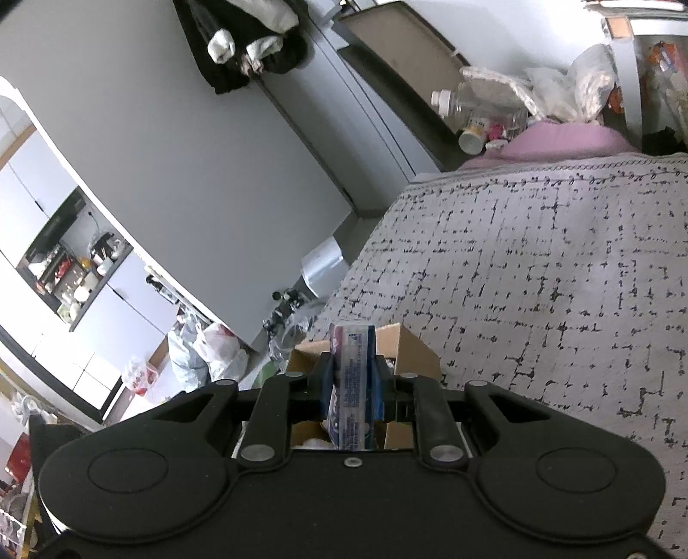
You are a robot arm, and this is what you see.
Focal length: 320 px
From this vantage point, how far off is the point at (x=246, y=115)? 124.4 cm
Quick one: depth of the slim blue-and-purple tissue pack at (x=353, y=379)? 12.6 cm
Depth of the point at (x=231, y=249) from the viewer? 128.8 cm
Could you estimate how far the point at (x=254, y=270) is from the camera? 136.7 cm
Which has the larger distance to the camera, the point at (x=177, y=89) or the point at (x=115, y=380)? the point at (x=115, y=380)
